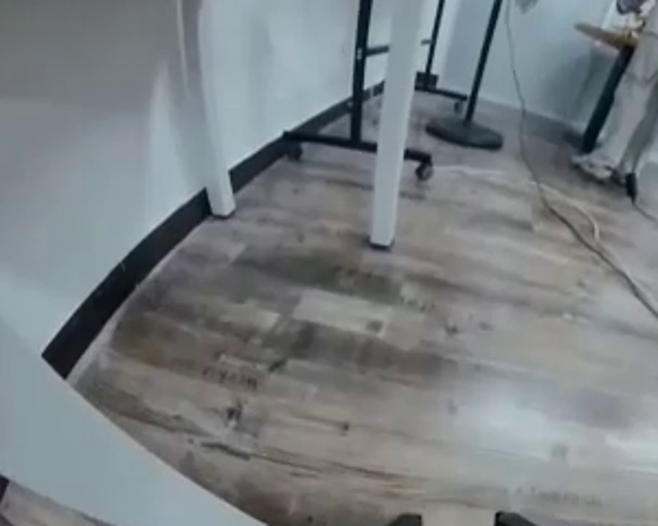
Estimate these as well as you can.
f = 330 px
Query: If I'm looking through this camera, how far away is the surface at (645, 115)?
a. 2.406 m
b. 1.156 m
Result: b. 1.156 m
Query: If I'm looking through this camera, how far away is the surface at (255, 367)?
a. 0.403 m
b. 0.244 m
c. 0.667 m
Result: c. 0.667 m
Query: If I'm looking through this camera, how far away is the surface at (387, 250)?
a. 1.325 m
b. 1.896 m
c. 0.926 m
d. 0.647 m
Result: c. 0.926 m
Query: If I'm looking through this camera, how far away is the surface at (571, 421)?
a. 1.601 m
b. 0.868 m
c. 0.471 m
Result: c. 0.471 m
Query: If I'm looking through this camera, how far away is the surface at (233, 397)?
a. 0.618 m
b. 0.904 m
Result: a. 0.618 m
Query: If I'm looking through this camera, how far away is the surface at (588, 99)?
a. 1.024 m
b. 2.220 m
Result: b. 2.220 m
